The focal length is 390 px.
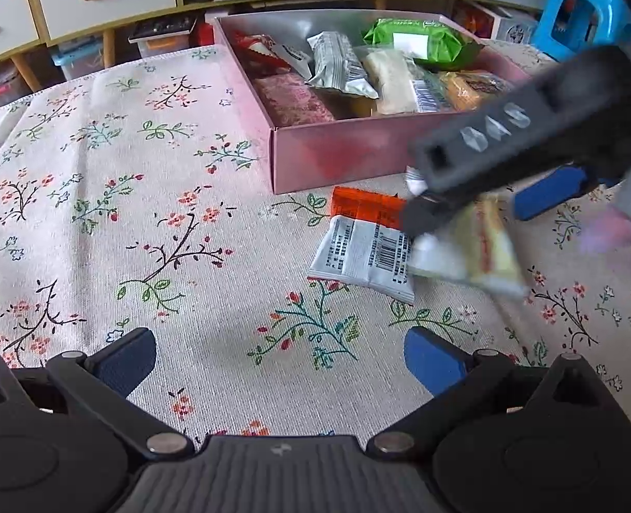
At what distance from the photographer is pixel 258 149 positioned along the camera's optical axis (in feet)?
0.729

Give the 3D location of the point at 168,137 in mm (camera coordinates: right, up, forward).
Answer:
(-102, 84, 248)

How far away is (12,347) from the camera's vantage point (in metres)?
0.145

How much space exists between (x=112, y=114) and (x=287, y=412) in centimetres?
25.8

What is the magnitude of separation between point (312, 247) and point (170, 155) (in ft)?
0.389

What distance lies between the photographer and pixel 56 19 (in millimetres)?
685

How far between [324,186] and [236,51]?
0.139 metres

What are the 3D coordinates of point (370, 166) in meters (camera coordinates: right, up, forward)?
(0.033, 0.053, 0.224)

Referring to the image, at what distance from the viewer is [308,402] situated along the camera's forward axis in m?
0.151

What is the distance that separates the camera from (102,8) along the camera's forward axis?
72.3cm

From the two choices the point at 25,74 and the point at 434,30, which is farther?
the point at 25,74

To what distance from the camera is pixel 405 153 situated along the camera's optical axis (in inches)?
8.89

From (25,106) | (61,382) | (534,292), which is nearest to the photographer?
(61,382)

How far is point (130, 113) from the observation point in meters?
0.264

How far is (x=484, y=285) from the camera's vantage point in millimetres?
181

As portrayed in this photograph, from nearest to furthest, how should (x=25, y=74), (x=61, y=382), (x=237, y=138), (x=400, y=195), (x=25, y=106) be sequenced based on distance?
1. (x=61, y=382)
2. (x=400, y=195)
3. (x=237, y=138)
4. (x=25, y=106)
5. (x=25, y=74)

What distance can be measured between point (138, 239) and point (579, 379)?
0.204 m

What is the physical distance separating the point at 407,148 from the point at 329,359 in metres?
0.134

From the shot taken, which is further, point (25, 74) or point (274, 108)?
point (25, 74)

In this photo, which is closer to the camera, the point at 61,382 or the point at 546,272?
the point at 61,382

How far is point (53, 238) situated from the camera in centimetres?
18.8

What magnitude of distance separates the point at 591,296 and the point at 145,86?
14.83 inches

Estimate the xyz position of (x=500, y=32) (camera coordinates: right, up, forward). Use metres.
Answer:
(0.718, 0.818, 1.148)
